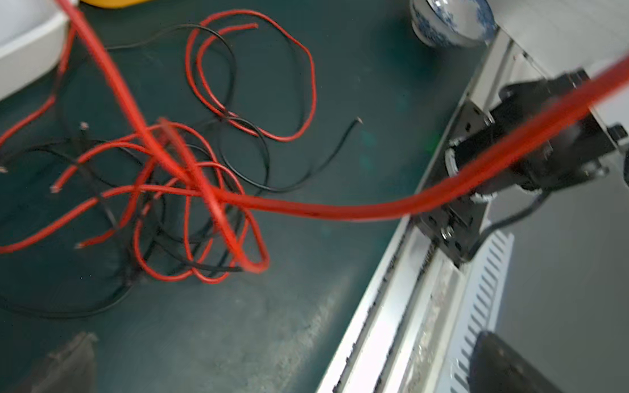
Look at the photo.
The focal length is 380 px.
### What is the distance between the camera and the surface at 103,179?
Roughly 265 mm from the viewpoint.

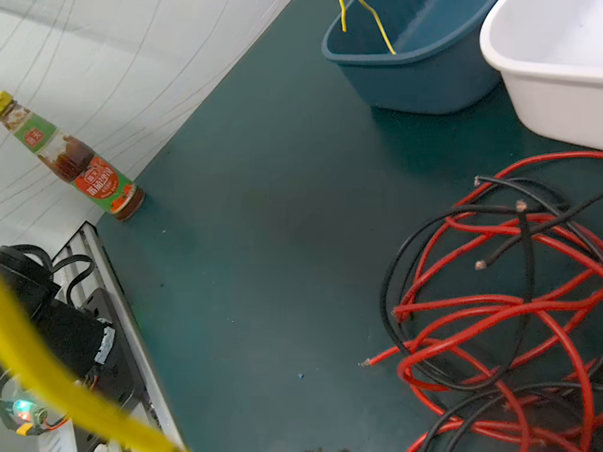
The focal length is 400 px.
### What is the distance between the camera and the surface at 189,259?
Roughly 425 mm from the viewpoint.

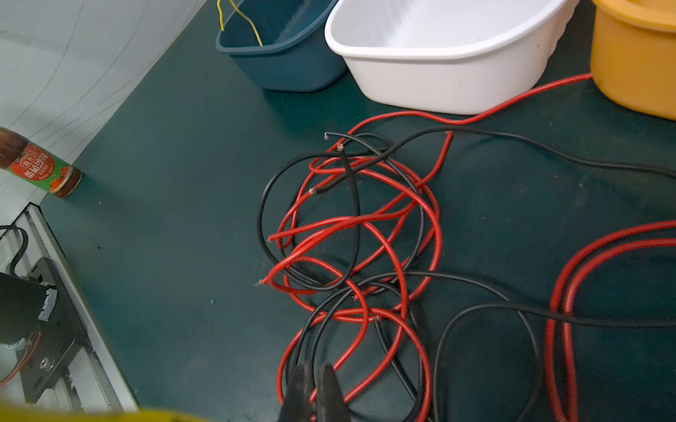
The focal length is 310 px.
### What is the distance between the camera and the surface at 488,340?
Roughly 165 mm from the viewpoint.

